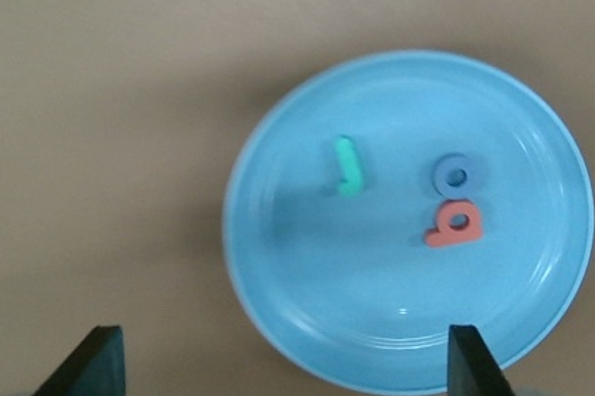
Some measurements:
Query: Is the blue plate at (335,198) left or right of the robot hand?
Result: Right.
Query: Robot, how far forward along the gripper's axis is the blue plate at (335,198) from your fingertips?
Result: About 14.6 cm.
